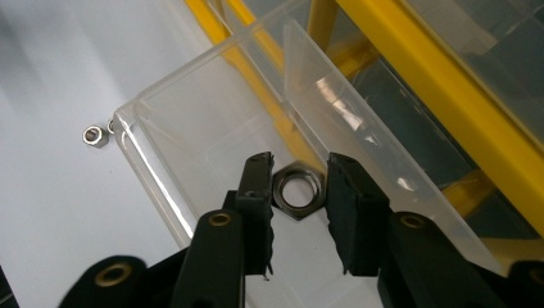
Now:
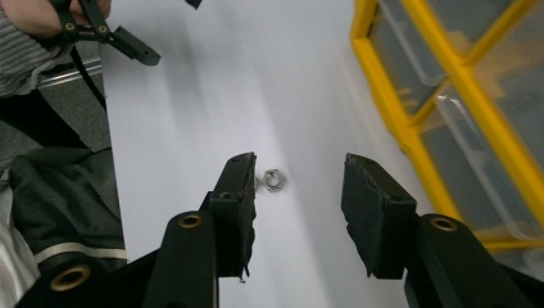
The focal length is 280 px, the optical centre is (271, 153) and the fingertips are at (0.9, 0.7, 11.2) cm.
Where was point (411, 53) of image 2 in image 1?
out of view
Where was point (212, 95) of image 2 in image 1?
[43, 64]
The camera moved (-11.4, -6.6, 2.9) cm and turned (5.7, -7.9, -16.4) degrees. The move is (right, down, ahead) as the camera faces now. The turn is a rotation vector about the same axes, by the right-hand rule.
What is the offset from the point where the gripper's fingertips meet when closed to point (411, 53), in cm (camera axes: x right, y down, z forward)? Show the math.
Same point in image 1: out of view, so can't triangulate
Estimated depth ≈ 23.1 cm
Right of the camera ≈ 11.6 cm
Down from the camera ≈ -8.4 cm
From the fingertips = (right, down, depth) - fingertips = (11.6, -8.4, 23.1) - (0.9, 0.7, 11.2) = (10.7, -9.1, 11.9) cm
Would closing now pinch that exact spot? no
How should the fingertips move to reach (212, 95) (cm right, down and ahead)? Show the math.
Same point in image 1: (43, 64)
Lens distortion: small
Without the rotation = (43, 64) rotated by (-5.7, 7.9, 16.4) degrees = (132, 52)
Parallax in x = 132 - 212 = -80 px
Pixels from centre = 132 - 271 = -139 px
Depth = (focal length * move right - pixels from centre * move ahead) / parallax = (280 * (-11.4) - (-139) * 2.9) / (-80) = (-3192 - (-403.1)) / (-80) = -2788.9 / (-80) = 34.9 cm
Right of the camera = (x - centre x) * depth / focal length = (212 - 271) * 34.9 / 280 = -7.4 cm
Down from the camera = (y - centre y) * depth / focal length = (95 - 153) * 34.9 / 280 = -7.2 cm
From the fingertips = (right, down, depth) - fingertips = (-7.4, -7.2, 34.9) - (0.9, 0.7, 11.2) = (-8.3, -7.9, 23.7) cm
Would closing now pinch that exact spot? no
